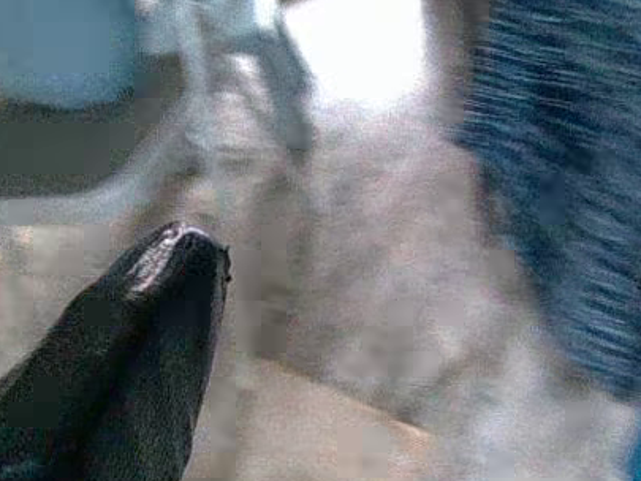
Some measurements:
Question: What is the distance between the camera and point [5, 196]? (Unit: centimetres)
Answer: That's 83.6 cm.

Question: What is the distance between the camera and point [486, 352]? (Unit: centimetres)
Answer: That's 92.2 cm.

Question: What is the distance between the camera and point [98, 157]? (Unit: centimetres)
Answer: That's 83.7 cm.

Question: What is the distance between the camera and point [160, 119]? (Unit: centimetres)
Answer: That's 86.1 cm.

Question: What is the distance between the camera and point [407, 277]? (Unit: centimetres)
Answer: That's 106.4 cm.

